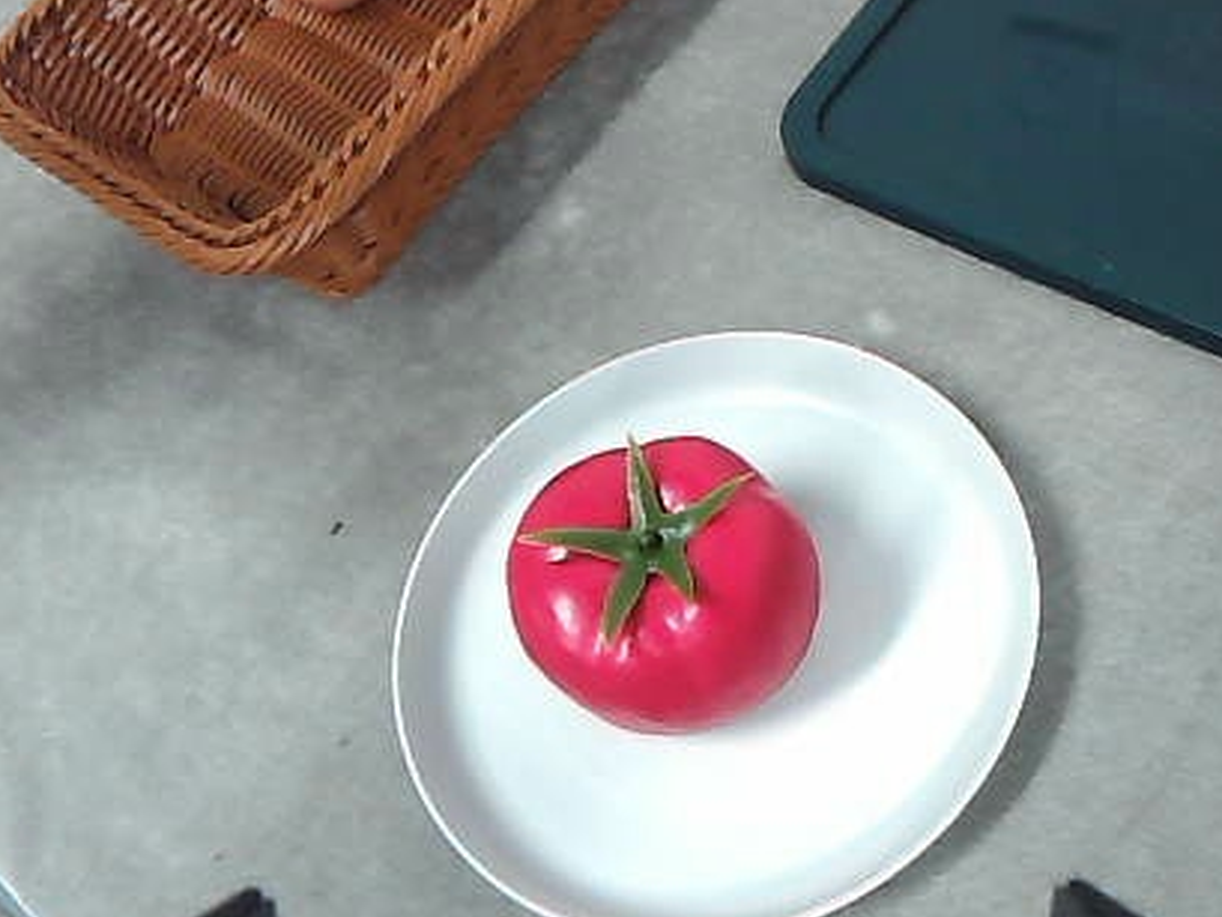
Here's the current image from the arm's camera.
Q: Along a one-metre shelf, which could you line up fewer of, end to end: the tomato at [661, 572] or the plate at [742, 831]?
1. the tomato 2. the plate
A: 2. the plate
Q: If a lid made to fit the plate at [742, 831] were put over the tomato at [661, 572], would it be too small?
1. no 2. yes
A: 1. no
